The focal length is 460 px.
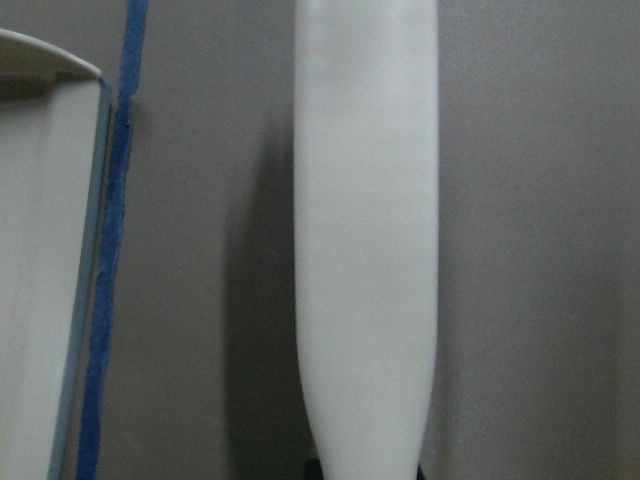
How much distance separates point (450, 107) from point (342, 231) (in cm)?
13.2

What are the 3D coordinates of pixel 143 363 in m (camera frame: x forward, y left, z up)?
(0.219, 0.084, -0.059)

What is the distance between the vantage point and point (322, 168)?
0.130 metres

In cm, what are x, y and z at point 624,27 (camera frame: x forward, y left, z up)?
(23.2, -15.3, 10.7)

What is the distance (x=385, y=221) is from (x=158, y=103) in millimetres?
151

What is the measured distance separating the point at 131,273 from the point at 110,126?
0.238 feet

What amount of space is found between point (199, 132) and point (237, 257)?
6.4 centimetres

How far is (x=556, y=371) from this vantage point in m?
0.222

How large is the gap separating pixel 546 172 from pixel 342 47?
14.4 cm

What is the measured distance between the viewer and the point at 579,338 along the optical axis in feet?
0.733

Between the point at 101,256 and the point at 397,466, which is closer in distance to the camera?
the point at 397,466

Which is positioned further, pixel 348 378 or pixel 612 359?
pixel 612 359

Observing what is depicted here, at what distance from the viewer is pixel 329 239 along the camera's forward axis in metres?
0.129

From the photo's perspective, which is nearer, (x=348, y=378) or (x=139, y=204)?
(x=348, y=378)

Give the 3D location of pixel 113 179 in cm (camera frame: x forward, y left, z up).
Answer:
(22.4, 10.1, 2.9)

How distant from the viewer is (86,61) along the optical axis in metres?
0.226

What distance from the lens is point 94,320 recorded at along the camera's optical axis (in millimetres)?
220

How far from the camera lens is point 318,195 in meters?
0.130

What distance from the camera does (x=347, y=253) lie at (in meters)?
0.128

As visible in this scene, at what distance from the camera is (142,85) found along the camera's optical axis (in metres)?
0.227
